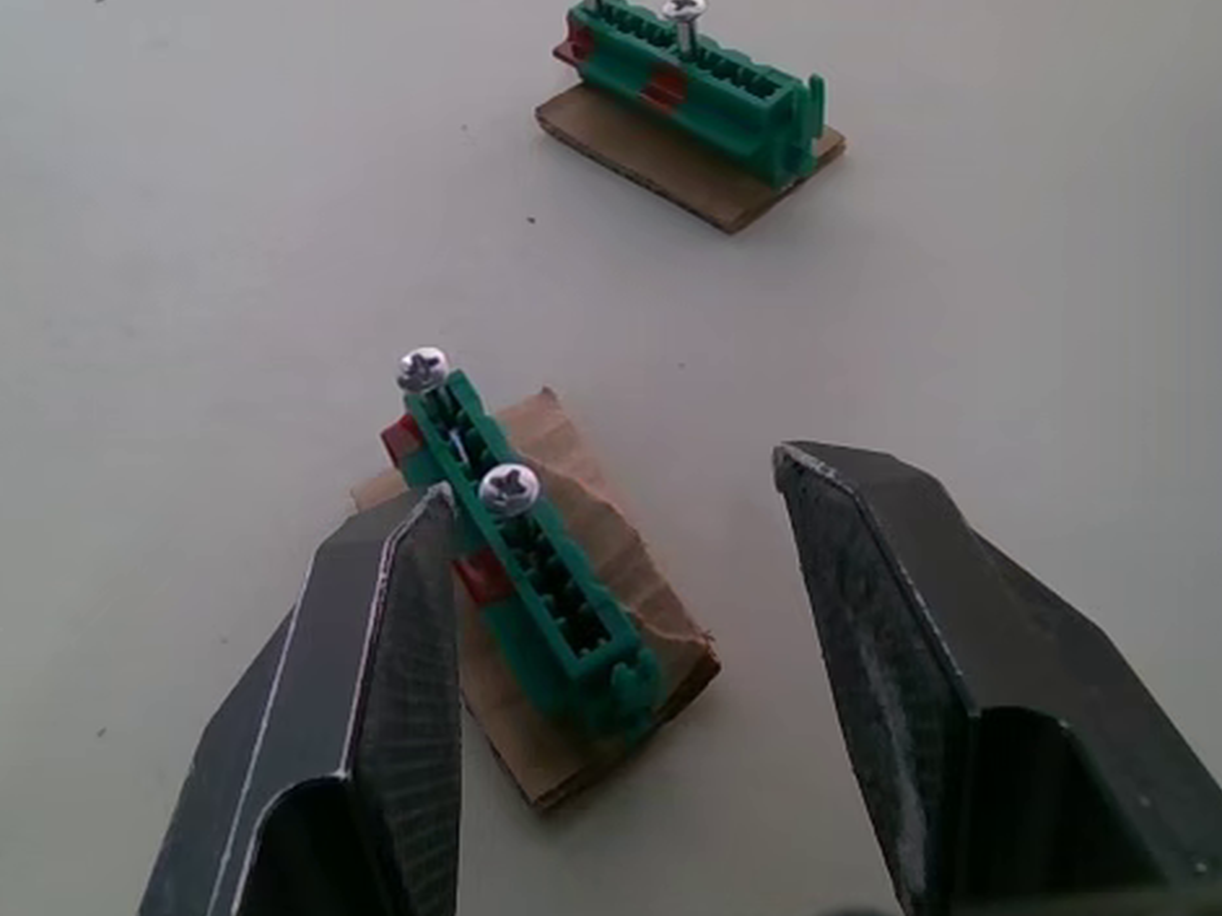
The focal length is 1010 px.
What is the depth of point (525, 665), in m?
0.108
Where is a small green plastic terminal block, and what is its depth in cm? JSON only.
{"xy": [574, 650], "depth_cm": 10.3}
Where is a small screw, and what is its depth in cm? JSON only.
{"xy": [683, 9], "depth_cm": 15.2}
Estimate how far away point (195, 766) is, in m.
0.067
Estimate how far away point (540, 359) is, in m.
0.154
